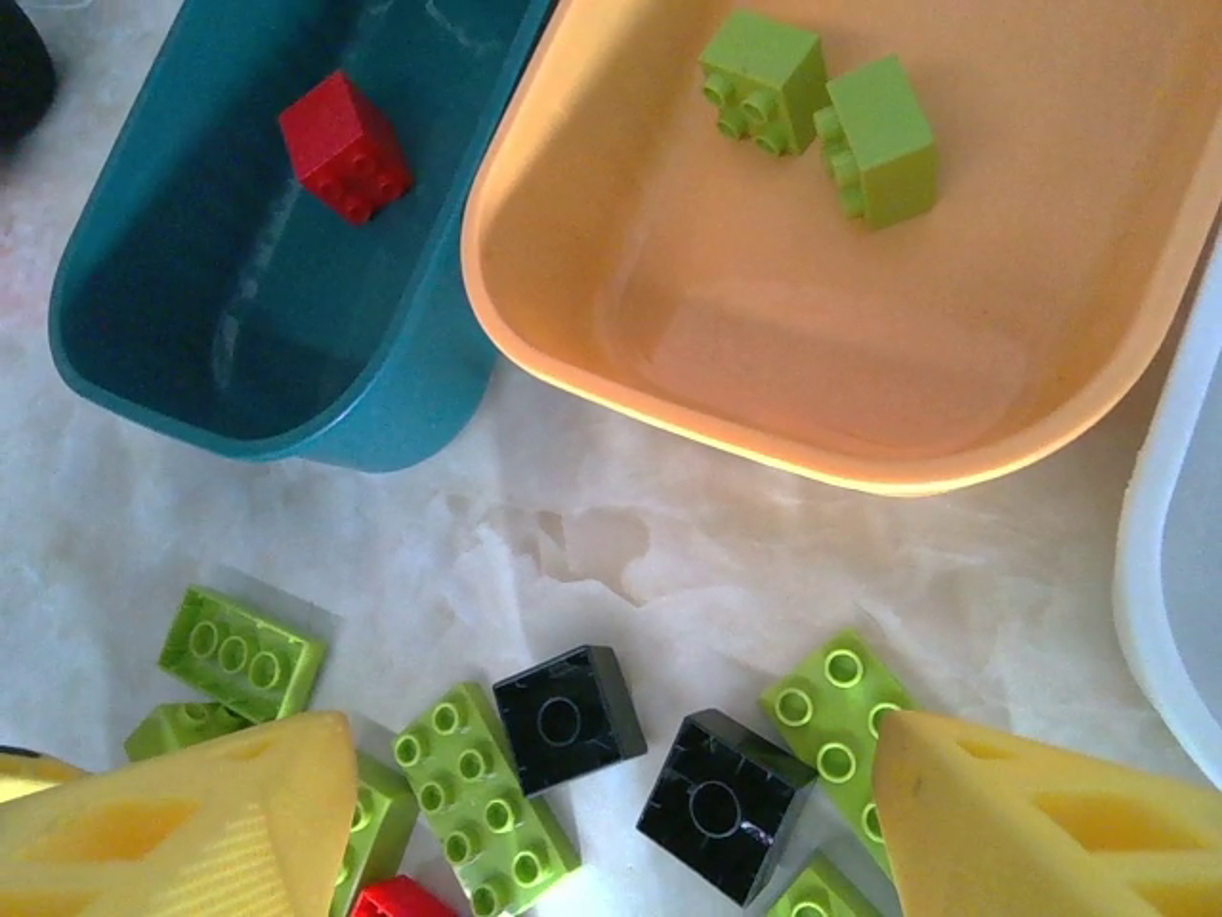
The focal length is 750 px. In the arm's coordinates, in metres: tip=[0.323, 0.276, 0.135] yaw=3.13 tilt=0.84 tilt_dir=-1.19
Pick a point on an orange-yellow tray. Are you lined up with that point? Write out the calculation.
Orange-yellow tray: pixel (764, 325)
Going straight down, the gripper lands at: (782, 726)
Gap right in the picture ≈ 0.003 m
Gap up in the picture ≈ 0.116 m
Picture right, in the arm's axes = (cos(yaw), sin(yaw)) = (cos(3.13), sin(3.13)) = (-1.000, 0.012)
Picture up, in the arm's axes = (-sin(yaw), cos(yaw)) = (-0.012, -1.000)
Move = gap right * picture right + gap up * picture up = 0.003 * (-1.000, 0.012) + 0.116 * (-0.012, -1.000) = (-0.004, -0.116) m
New position = tip + move = (0.323, 0.276) + (-0.004, -0.116) = (0.319, 0.160) m
Length of the move = sqrt((-0.004)^2 + (-0.116)^2) = 0.116 m
Lined up (within 0.02 m)? 0.116 >= 0.02, so no
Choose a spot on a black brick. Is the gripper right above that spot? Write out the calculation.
Black brick: pixel (724, 803)
Going straight down, the gripper lands at: (782, 726)
Gap right in the picture ≈ -0.013 m
Gap up in the picture ≈ -0.017 m
Picture right, in the arm's axes = (cos(yaw), sin(yaw)) = (cos(3.13), sin(3.13)) = (-1.000, 0.012)
Picture up, in the arm's axes = (-sin(yaw), cos(yaw)) = (-0.012, -1.000)
Move = gap right * picture right + gap up * picture up = -0.013 * (-1.000, 0.012) + (-0.017) * (-0.012, -1.000) = (0.013, 0.017) m
New position = tip + move = (0.323, 0.276) + (0.013, 0.017) = (0.336, 0.293) m
Length of the move = sqrt(0.013^2 + 0.017^2) = 0.021 m
Lined up (within 0.02 m)? 0.021 >= 0.02, so no
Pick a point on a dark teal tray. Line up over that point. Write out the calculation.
Dark teal tray: pixel (191, 325)
Going straight down, the gripper lands at: (782, 726)
Gap right in the picture ≈ -0.226 m
Gap up in the picture ≈ 0.154 m
Picture right, in the arm's axes = (cos(yaw), sin(yaw)) = (cos(3.13), sin(3.13)) = (-1.000, 0.012)
Picture up, in the arm's axes = (-sin(yaw), cos(yaw)) = (-0.012, -1.000)
Move = gap right * picture right + gap up * picture up = -0.226 * (-1.000, 0.012) + 0.154 * (-0.012, -1.000) = (0.224, -0.157) m
New position = tip + move = (0.323, 0.276) + (0.224, -0.157) = (0.547, 0.119) m
Length of the move = sqrt(0.224^2 + (-0.157)^2) = 0.274 m
Lined up already (within 0.02 m)? 0.274 >= 0.02, so no
